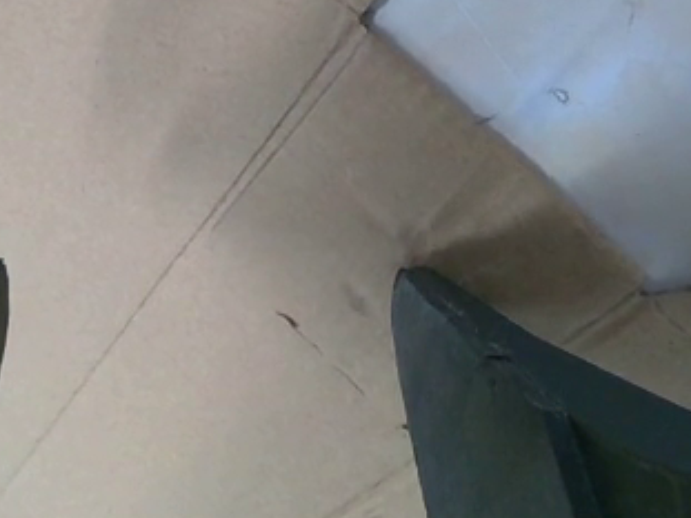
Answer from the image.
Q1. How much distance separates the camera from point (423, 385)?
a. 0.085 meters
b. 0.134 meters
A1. b.

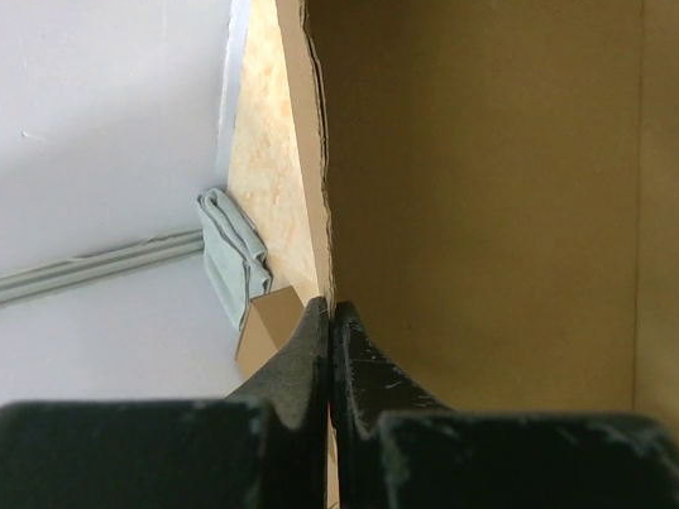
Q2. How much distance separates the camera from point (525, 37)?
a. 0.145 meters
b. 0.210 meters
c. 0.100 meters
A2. b.

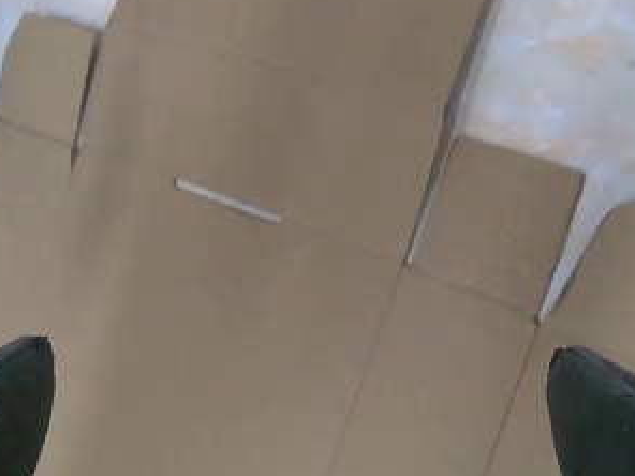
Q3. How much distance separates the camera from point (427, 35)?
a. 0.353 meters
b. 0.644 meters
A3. a.

